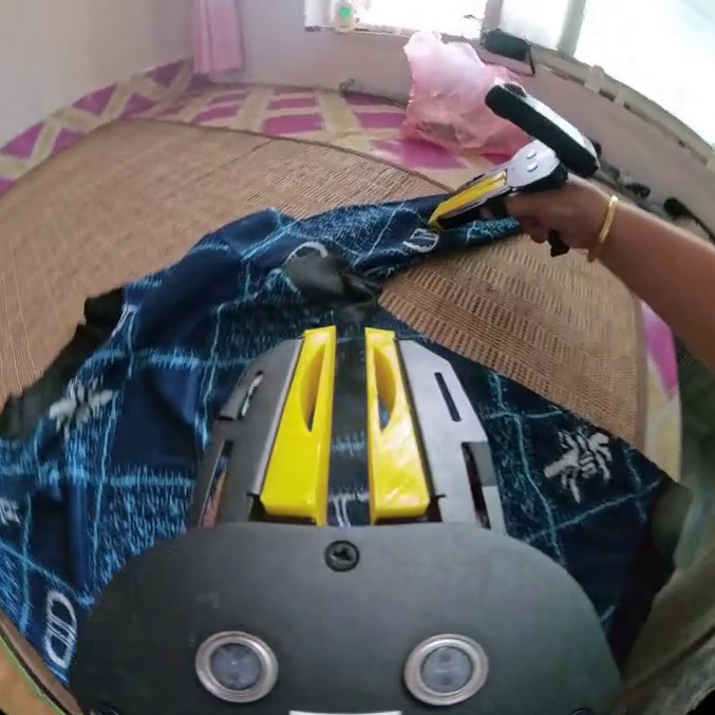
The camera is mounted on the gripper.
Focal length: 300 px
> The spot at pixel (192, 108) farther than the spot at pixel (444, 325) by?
Approximately 24.1 in.
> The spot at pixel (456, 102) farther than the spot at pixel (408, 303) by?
Approximately 10.9 in.
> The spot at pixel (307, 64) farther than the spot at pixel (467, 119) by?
Approximately 15.7 in.
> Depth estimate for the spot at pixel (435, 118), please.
Approximately 26.4 in.
